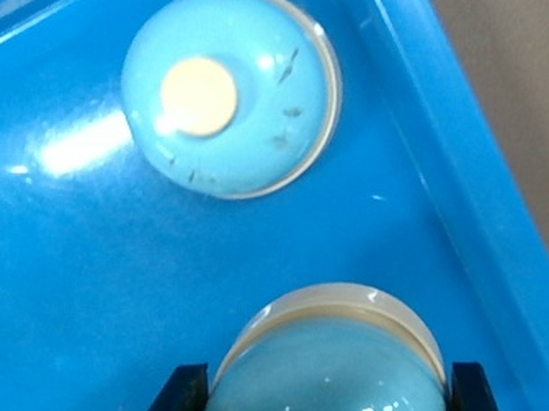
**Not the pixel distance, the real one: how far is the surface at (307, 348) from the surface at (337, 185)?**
3.1 inches

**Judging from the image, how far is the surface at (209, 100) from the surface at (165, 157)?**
0.9 inches

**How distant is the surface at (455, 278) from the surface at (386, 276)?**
0.9 inches

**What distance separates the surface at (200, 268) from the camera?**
8.7 inches

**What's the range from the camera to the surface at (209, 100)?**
6.4 inches

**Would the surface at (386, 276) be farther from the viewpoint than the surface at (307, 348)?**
Yes

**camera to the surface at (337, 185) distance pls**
8.0 inches

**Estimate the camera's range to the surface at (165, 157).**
7.0 inches

